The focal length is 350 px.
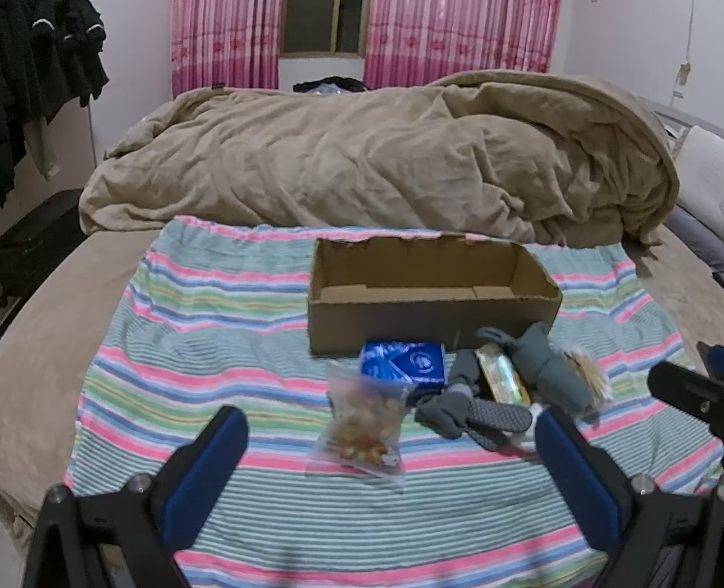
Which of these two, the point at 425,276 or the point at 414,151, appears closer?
the point at 425,276

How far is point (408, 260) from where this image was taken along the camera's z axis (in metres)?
0.410

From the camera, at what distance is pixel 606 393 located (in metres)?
0.257

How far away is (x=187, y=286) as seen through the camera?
0.412 metres

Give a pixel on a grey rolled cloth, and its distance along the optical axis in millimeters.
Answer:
(546, 370), 261 millimeters

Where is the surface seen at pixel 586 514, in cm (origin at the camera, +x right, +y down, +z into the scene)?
(5.9, 5.8, 6.3)

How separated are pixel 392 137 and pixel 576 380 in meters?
0.465

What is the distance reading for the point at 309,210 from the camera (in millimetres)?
546

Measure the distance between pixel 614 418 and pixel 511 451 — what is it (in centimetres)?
13.9

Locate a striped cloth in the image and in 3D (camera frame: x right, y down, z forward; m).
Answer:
(223, 356), at (-0.135, 0.059, 0.314)

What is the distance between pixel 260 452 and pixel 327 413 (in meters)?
0.067

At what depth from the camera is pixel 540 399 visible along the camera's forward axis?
26.6 centimetres

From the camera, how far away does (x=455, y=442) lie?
25.4 cm

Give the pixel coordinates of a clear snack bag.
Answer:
[361,437]

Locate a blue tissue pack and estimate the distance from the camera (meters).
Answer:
[403,365], 0.293 meters

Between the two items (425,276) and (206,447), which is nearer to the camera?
(206,447)

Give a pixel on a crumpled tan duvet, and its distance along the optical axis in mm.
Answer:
(392, 154), 520 mm

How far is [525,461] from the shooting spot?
246 millimetres

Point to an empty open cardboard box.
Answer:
(431, 294)

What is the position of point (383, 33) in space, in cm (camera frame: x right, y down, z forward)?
(11.5, -200.5, 208.7)

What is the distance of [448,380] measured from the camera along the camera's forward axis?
0.278 meters

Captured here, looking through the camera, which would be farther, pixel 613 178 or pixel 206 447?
pixel 613 178

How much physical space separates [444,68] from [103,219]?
2.655 meters
